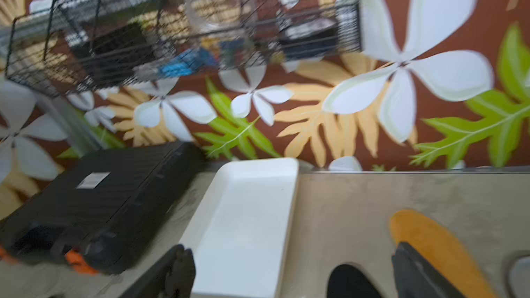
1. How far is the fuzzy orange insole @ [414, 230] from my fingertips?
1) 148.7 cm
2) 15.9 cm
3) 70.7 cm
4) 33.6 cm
4
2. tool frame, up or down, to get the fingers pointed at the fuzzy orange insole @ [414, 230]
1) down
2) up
1
